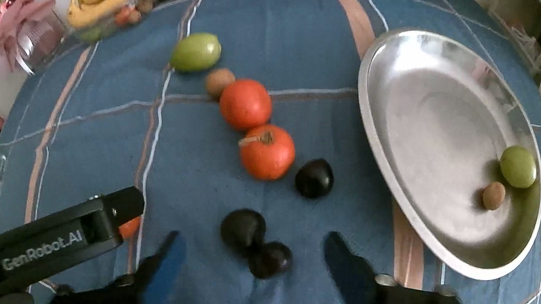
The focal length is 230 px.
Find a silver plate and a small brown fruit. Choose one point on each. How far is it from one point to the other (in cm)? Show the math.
Silver plate: at (440, 127), depth ≈ 14.7 cm
Small brown fruit: at (219, 81), depth ≈ 17.5 cm
Gap across the image ≈ 19.4 cm
Depth gap = 17.5 - 14.7 = 2.8 cm
Straight-line distance = √(gap across the image² + depth gap²) = √(19.4² + 2.8²) = 19.6 cm
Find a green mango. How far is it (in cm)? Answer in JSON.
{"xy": [196, 52], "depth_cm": 18.2}
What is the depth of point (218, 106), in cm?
18.6
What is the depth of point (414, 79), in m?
0.163
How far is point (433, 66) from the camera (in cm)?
16.0
